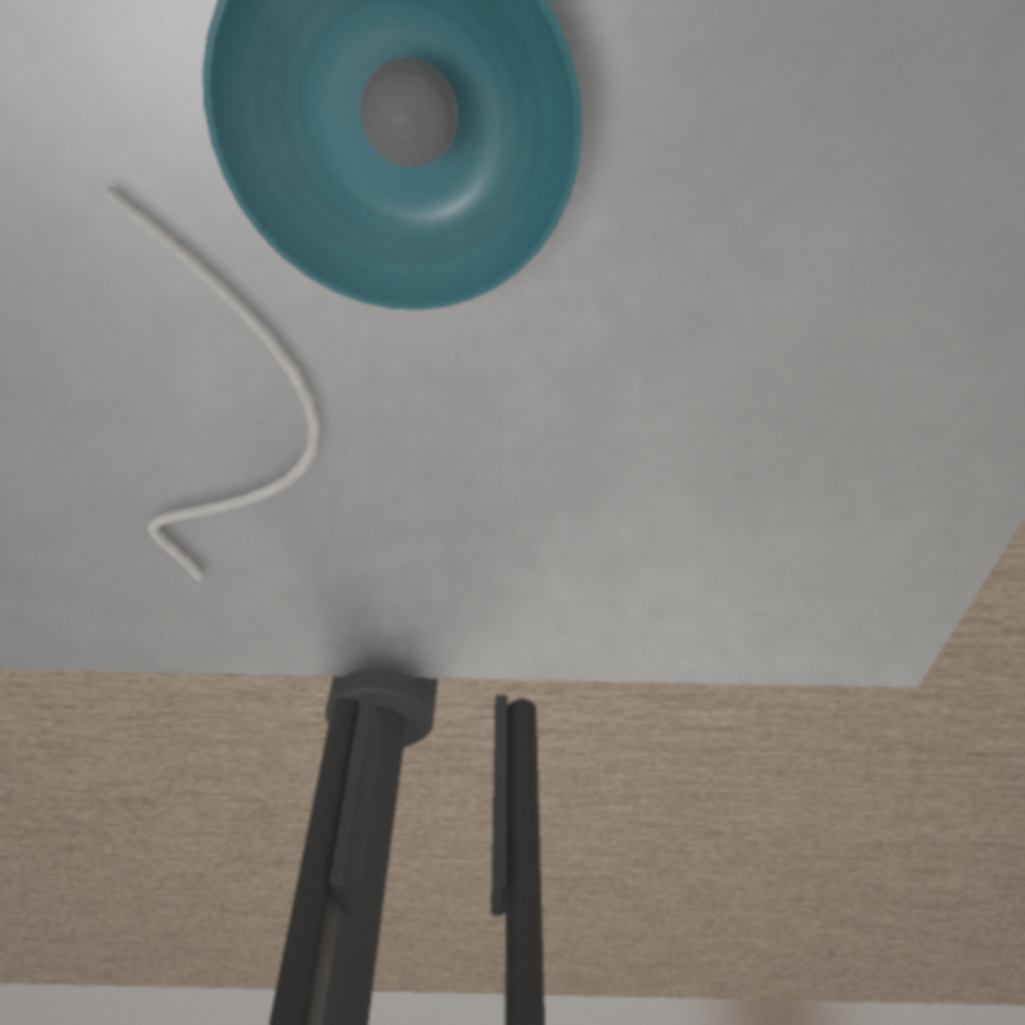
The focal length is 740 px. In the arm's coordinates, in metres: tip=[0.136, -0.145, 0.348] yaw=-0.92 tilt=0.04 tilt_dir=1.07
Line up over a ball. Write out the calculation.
Ball: at (409, 112)
Going straight down, the gripper lands at: (493, 175)
Gap right in the image ≈ -0.032 m
Gap up in the image ≈ 0.034 m
Image right, in the arm's axes = (cos(yaw), sin(yaw)) = (cos(-0.92), sin(-0.92)) = (0.606, -0.796)
Image up, in the arm's axes = (-sin(yaw), cos(yaw)) = (0.796, 0.606)
Move = gap right × image right + gap up × image up = -0.032 × (0.606, -0.796) + 0.034 × (0.796, 0.606) = (0.008, 0.046) m
Goal = tip + move = (0.136, -0.145) + (0.008, 0.046) = (0.144, -0.099) m
Distance to move = √(0.008² + 0.046²) = 0.047 m
Lined up before moving (within 0.02 m)? 0.047 ≥ 0.02, so no
